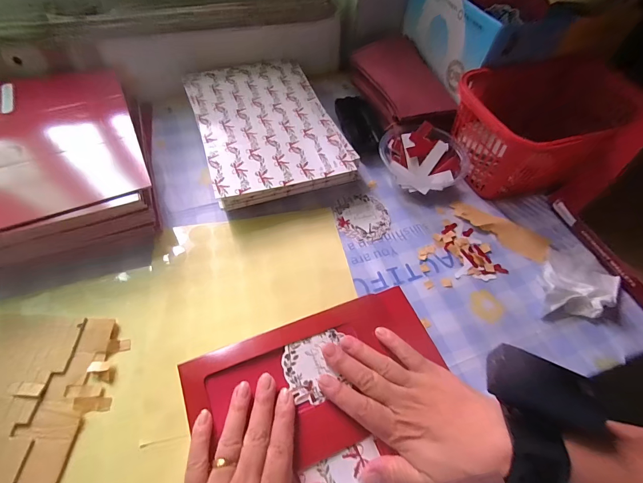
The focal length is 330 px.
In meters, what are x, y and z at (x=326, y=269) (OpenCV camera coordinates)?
(0.005, 0.032, 0.380)

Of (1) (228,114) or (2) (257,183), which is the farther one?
(1) (228,114)

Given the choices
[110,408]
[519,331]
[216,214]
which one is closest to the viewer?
[110,408]

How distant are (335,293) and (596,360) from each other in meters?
0.277

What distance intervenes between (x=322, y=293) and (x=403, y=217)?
15.0cm

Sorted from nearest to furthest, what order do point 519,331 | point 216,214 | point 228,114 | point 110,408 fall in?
point 110,408
point 519,331
point 216,214
point 228,114

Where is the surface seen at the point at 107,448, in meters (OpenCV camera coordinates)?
(-0.175, 0.169, 0.272)

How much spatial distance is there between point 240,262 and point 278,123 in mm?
207

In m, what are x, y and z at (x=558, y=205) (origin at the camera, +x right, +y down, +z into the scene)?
(0.310, -0.047, 0.436)

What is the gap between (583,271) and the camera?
0.395 meters

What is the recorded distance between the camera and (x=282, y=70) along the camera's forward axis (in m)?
0.534

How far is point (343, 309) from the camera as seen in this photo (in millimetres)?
350

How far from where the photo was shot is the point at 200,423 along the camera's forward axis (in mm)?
270

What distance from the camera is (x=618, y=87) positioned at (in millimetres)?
433

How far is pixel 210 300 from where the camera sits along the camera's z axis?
351 mm

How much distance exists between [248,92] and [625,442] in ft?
1.797

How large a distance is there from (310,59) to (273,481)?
0.593 metres

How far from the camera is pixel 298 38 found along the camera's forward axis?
0.547 meters

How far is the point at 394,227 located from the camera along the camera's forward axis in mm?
419

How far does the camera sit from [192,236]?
1.289 feet

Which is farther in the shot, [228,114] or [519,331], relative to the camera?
[228,114]

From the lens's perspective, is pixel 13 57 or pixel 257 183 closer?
pixel 257 183

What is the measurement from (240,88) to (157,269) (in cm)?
29.9
